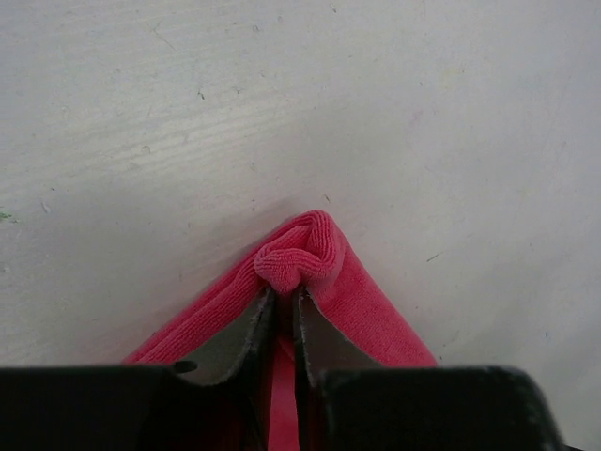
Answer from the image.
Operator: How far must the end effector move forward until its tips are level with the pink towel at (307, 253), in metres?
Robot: About 0.014 metres.
